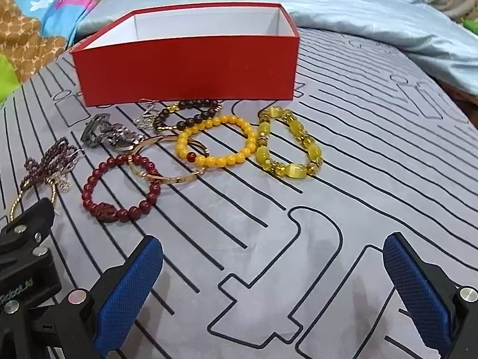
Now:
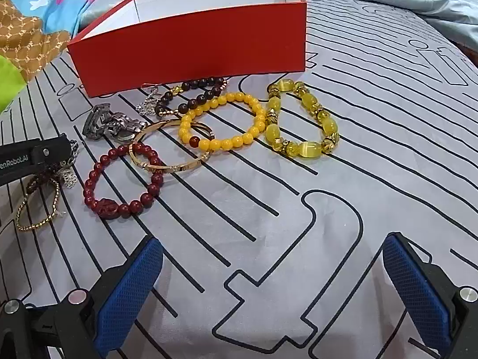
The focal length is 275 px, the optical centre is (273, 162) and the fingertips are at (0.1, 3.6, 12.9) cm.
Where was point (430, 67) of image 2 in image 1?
[408, 101]
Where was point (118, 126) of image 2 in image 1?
[117, 136]
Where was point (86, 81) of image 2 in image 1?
[85, 89]
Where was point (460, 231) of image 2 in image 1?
[431, 246]
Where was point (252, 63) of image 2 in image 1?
[244, 89]
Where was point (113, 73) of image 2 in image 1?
[112, 85]
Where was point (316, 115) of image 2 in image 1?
[302, 141]
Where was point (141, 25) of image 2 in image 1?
[140, 43]
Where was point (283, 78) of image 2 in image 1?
[273, 105]
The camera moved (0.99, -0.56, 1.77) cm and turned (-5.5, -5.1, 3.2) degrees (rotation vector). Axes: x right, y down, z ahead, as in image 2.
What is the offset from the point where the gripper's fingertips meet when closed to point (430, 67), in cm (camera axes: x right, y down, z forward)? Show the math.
In image 1: (408, 101)
Lens distortion: too large to triangulate
Depth by eye ≈ 24.3 cm
Right of the camera ≈ 16.6 cm
Down from the camera ≈ -10.0 cm
From the fingertips = (right, down, depth) - fingertips = (16.6, -10.0, 24.3) - (0.1, 3.6, 12.9) = (16.5, -13.6, 11.4) cm
Is that point where the fingertips would close? no
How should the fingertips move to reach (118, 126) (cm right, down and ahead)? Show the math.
In image 1: (117, 136)
Lens distortion: large, but it mostly cancels out here
With the camera's turn undone = (117, 136) rotated by (5.5, 5.1, -3.2) degrees = (144, 119)
Parallax in x = 144 - 118 = 26 px
Pixels from centre = 144 - 273 = -129 px
Depth = (focal length * move right - pixels from centre * move ahead) / parallax = (275 * 0.99 - (-129) * 1.77) / 26 = (272.25 - (-228.33)) / 26 = 500.58 / 26 = 19.3 cm
Right of the camera ≈ -12.4 cm
Down from the camera ≈ -2.9 cm
From the fingertips = (right, down, depth) - fingertips = (-12.4, -2.9, 19.3) - (0.1, 3.6, 12.9) = (-12.5, -6.5, 6.4) cm
Is that point where the fingertips would close? no
